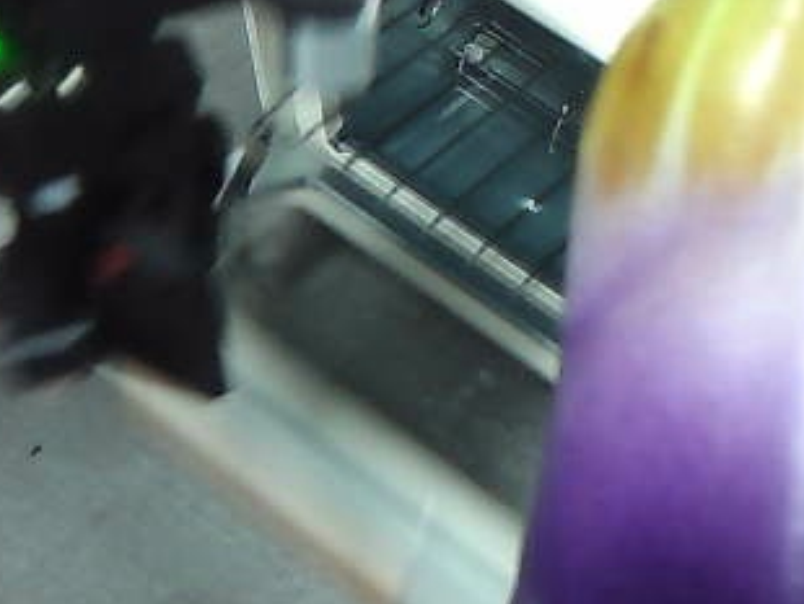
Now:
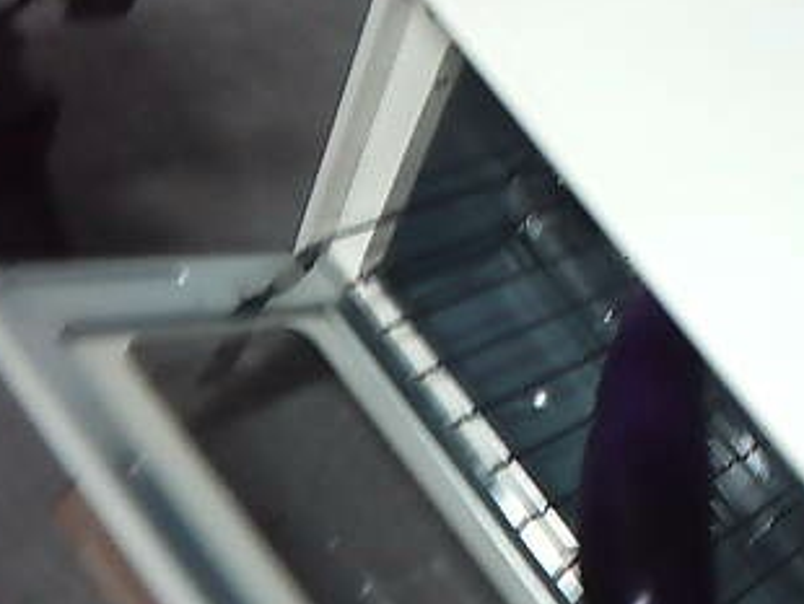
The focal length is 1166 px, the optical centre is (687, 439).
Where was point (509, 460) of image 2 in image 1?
[509, 260]
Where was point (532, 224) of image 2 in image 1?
[473, 50]
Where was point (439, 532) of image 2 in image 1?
[480, 352]
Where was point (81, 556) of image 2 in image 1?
[178, 453]
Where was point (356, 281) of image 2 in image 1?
[326, 152]
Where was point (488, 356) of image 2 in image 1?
[470, 183]
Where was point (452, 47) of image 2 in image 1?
out of view
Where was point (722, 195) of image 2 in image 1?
out of view
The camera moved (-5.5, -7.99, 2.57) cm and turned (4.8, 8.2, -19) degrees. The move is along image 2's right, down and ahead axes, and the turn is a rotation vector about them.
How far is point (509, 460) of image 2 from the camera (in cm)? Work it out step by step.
Same point in image 1: (509, 260)
Lens distortion: small
Without the rotation = (509, 260) rotated by (-4.8, -8.2, 19) degrees = (393, 277)
Parallax in y = 277 − 460 = -183 px
Pixels from centre = 277 − 439 = -162 px
Depth = (focal length × move down − pixels from centre × move ahead) ÷ parallax = (1166 × (-7.99) − (-162) × 2.57) ÷ (-183) = (-9316.34 − (-416.34)) ÷ (-183) = -8900 ÷ (-183) = 48.6 cm
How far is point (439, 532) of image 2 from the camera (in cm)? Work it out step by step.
Same point in image 1: (480, 352)
Lens distortion: small
Without the rotation = (480, 352) rotated by (-4.8, -8.2, 19) degrees = (332, 354)
Parallax in y = 354 − 532 = -178 px
Pixels from centre = 354 − 439 = -85 px
Depth = (focal length × move down − pixels from centre × move ahead) ÷ parallax = (1166 × (-7.99) − (-85) × 2.57) ÷ (-178) = (-9316.34 − (-218.45)) ÷ (-178) = -9097.89 ÷ (-178) = 51.1 cm
